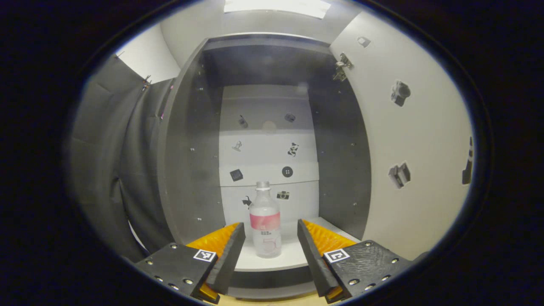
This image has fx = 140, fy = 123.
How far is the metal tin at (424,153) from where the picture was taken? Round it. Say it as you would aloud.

no metal tin visible

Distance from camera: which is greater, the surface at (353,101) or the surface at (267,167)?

the surface at (267,167)

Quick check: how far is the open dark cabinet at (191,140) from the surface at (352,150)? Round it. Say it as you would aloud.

thirty-eight centimetres

